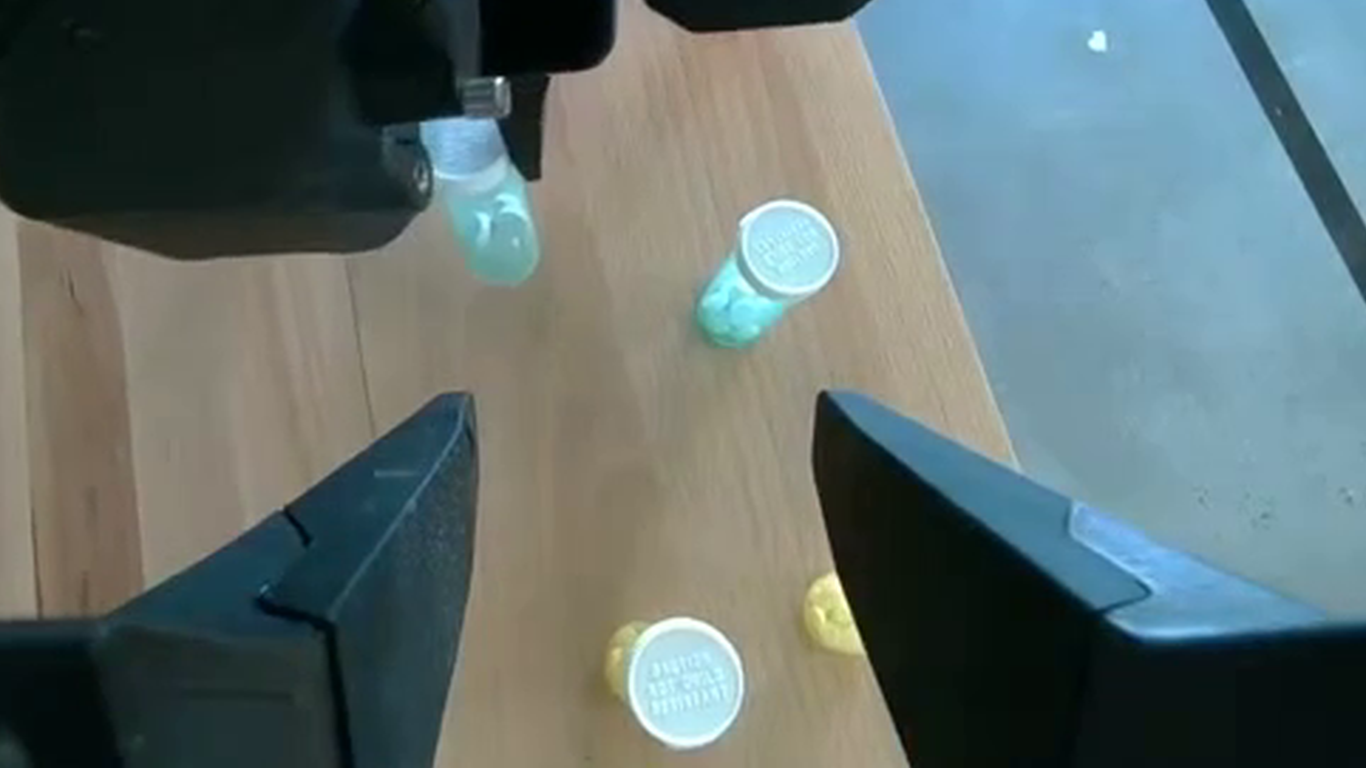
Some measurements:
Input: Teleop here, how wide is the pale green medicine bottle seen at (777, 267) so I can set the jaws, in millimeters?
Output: 21 millimeters
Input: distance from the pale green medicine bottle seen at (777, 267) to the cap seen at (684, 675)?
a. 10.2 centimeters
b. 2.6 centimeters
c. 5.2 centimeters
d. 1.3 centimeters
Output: a
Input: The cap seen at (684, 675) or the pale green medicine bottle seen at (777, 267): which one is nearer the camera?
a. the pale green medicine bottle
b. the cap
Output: b
